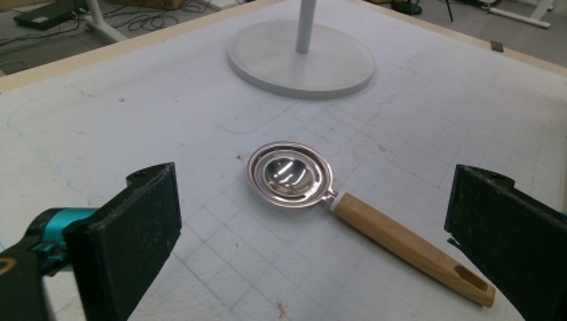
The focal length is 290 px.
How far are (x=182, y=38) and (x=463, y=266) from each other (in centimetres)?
43.7

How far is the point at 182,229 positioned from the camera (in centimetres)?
21.5

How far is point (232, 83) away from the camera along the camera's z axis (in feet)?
1.17

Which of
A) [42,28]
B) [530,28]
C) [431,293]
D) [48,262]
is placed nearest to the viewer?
[48,262]

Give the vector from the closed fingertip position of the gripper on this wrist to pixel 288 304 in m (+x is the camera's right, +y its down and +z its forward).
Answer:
(-0.007, 0.086, 0.073)

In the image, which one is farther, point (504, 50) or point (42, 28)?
point (42, 28)

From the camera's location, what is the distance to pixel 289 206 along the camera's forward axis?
0.22 m

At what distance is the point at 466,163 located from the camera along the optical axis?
297 millimetres

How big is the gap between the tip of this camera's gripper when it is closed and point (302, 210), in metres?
0.13

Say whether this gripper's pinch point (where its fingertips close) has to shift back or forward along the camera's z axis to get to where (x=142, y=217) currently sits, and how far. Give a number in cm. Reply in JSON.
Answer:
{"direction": "back", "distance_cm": 4.3}

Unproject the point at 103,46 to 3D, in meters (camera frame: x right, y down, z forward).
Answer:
(-0.972, -0.616, 1.554)

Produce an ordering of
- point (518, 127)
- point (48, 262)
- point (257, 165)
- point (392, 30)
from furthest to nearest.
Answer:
point (392, 30), point (518, 127), point (257, 165), point (48, 262)

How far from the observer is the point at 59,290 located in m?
0.18

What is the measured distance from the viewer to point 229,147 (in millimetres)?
280

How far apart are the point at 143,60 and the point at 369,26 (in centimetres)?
39.2

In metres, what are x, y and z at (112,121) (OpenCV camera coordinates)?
(-0.171, -0.039, 0.290)

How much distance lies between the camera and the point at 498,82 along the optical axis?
16.91 inches

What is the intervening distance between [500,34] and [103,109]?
9.381 feet

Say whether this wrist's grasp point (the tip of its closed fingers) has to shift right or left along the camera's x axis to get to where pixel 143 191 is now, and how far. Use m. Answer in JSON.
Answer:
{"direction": "left", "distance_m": 0.044}

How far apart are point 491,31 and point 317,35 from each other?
253.1 centimetres

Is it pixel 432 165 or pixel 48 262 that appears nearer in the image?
pixel 48 262

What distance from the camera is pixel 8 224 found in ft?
0.67

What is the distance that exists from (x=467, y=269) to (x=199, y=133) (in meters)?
0.25

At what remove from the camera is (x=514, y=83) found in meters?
0.43

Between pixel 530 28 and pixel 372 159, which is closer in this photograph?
pixel 372 159

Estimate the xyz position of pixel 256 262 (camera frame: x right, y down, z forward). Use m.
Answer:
(-0.019, 0.072, 0.204)
